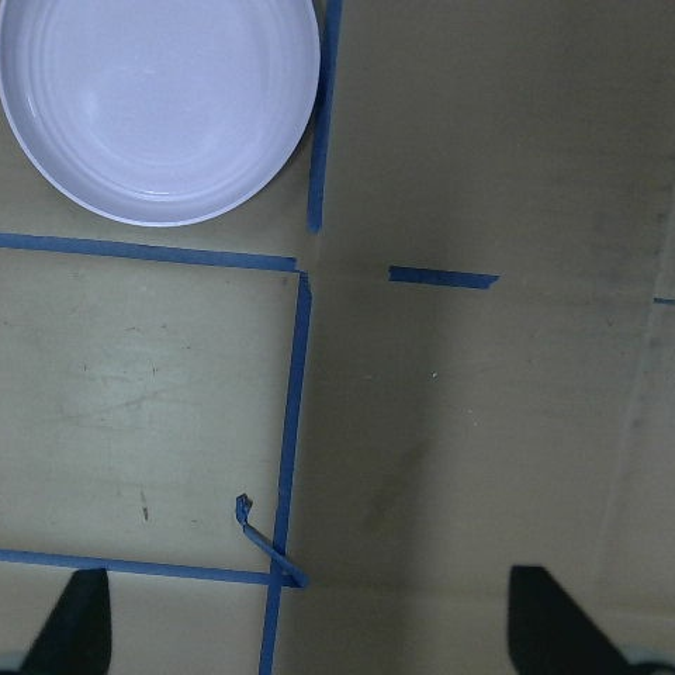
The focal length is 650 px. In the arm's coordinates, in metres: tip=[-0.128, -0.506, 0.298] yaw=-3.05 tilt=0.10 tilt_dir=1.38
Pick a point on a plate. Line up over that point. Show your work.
Plate: pixel (161, 111)
Spot straight below the gripper: (292, 334)
Error right in the picture ~ -0.085 m
Error up in the picture ~ 0.148 m
Picture right, in the arm's axes = (cos(yaw), sin(yaw)) = (cos(-3.05), sin(-3.05)) = (-0.996, -0.091)
Picture up, in the arm's axes = (-sin(yaw), cos(yaw)) = (0.091, -0.996)
Move = error right * picture right + error up * picture up = -0.085 * (-0.996, -0.091) + 0.148 * (0.091, -0.996) = (0.098, -0.140) m
Goal = tip + move = (-0.128, -0.506) + (0.098, -0.140) = (-0.030, -0.646) m
Distance to move = sqrt(0.098**2 + (-0.140)**2) = 0.171 m
Already lined up (within 0.02 m)? 0.171 >= 0.02, so no
